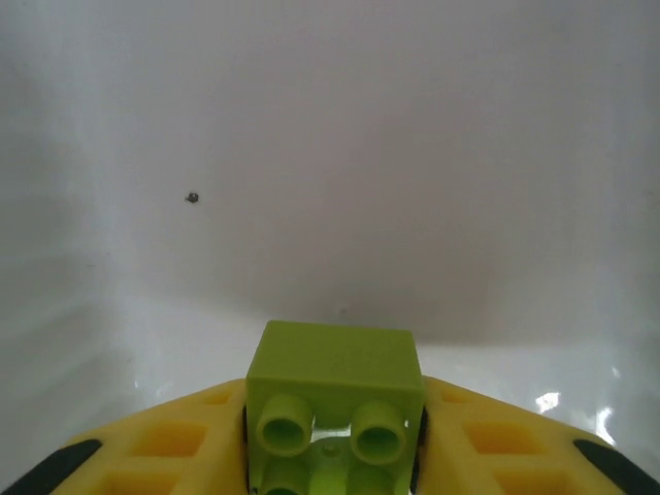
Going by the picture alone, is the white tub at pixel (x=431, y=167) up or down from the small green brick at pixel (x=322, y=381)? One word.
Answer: up
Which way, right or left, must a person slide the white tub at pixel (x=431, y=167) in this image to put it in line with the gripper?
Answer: left
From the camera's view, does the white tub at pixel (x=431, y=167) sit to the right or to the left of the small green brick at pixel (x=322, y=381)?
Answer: right
